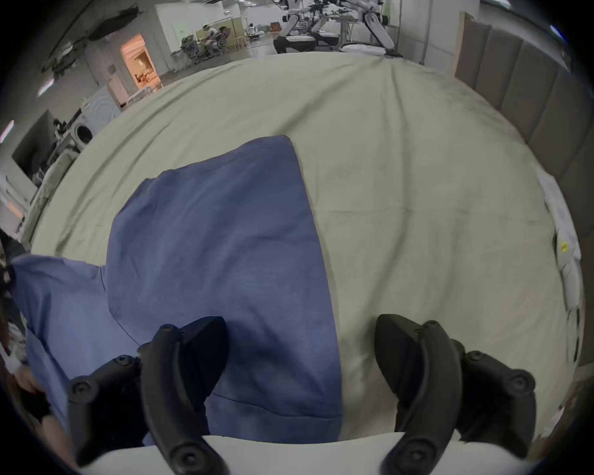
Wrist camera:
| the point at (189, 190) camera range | 0.145m |
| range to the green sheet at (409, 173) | 0.140m |
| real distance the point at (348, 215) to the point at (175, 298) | 0.135m |
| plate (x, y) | can't see any plate |
